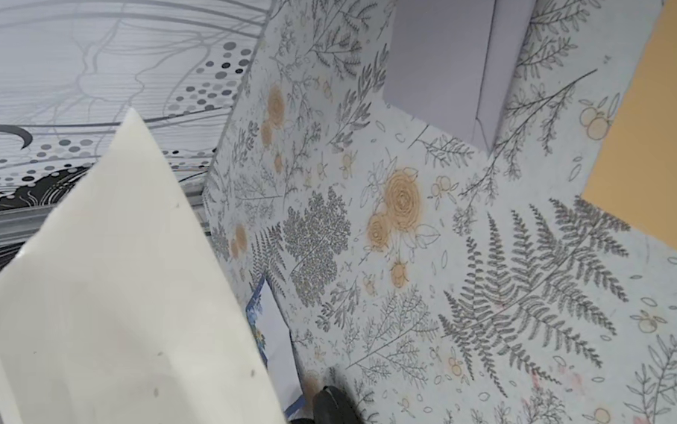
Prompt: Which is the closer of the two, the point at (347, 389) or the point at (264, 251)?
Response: the point at (347, 389)

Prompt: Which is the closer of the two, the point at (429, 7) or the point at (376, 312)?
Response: the point at (429, 7)

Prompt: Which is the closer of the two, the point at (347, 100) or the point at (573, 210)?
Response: the point at (573, 210)

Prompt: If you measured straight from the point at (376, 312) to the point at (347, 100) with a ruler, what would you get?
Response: 17.0 centimeters

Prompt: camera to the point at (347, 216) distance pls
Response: 46.4 centimeters

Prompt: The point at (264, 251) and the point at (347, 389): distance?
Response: 21.2 centimeters

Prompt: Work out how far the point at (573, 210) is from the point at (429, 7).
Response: 15.4 centimeters

